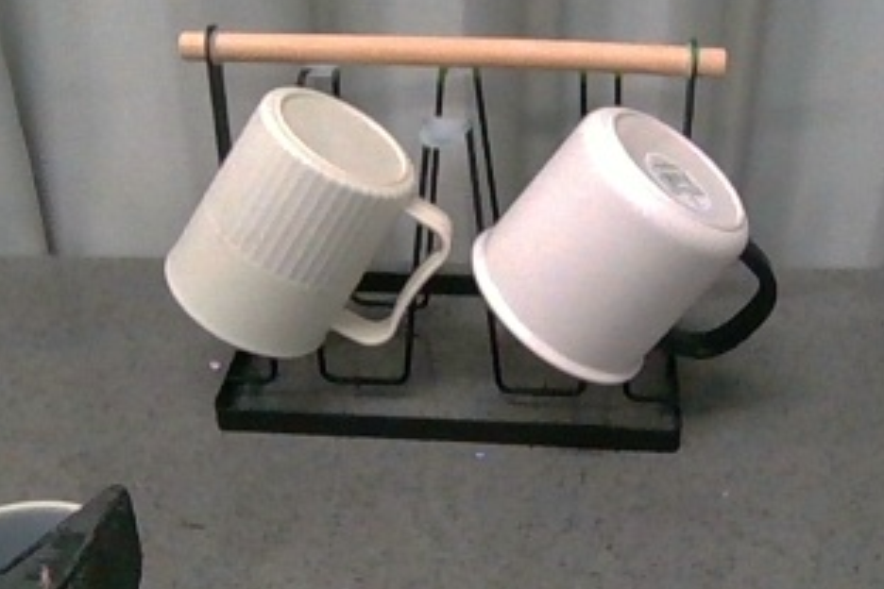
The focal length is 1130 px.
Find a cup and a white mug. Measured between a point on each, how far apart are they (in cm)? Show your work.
Cup: pixel (630, 222), depth: about 44.7 cm
White mug: pixel (313, 185), depth: about 46.0 cm
Gap in the image plane: about 12.8 cm
Depth gap = 46.0 - 44.7 = 1.3 cm
Total distance = sqrt(gap in the image plane^2 + depth gap^2) = sqrt(12.8^2 + 1.3^2) = 12.9 cm
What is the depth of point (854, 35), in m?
0.64
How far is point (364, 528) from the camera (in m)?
0.49
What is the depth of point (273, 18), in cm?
63.0
